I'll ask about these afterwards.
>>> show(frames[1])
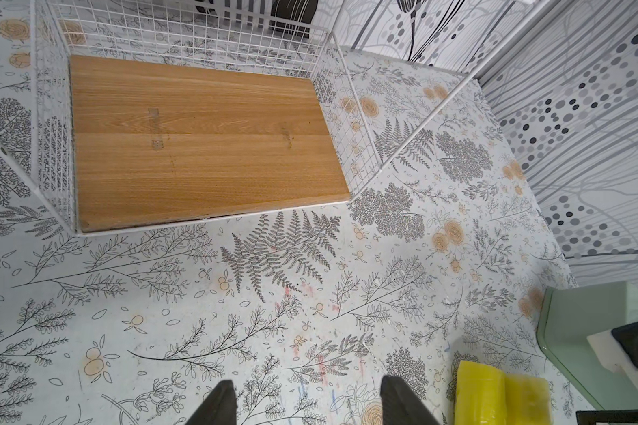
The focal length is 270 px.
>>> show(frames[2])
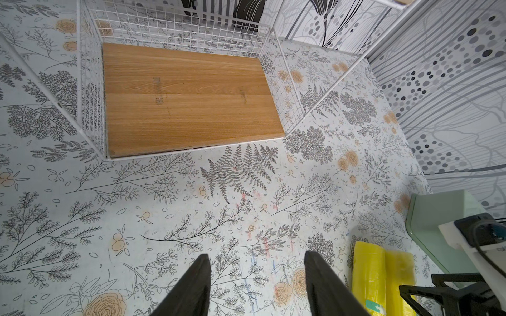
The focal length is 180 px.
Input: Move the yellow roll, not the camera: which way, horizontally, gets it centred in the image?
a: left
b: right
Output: a
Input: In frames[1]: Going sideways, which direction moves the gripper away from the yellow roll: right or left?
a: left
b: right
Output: a
